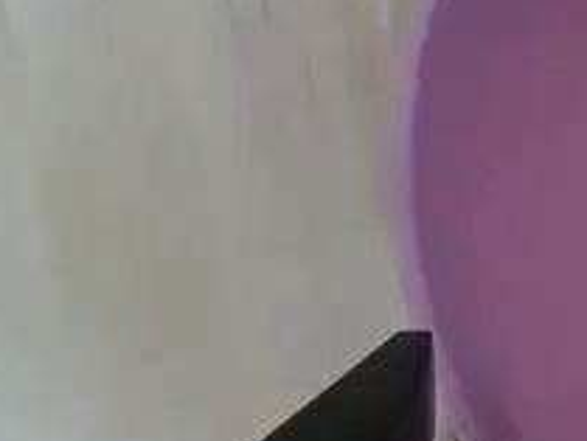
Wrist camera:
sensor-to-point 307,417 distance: 8.2 cm.
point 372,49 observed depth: 21.2 cm.
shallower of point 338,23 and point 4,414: Point 338,23.
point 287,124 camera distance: 22.2 cm.
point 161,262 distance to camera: 23.9 cm.
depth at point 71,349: 25.2 cm.
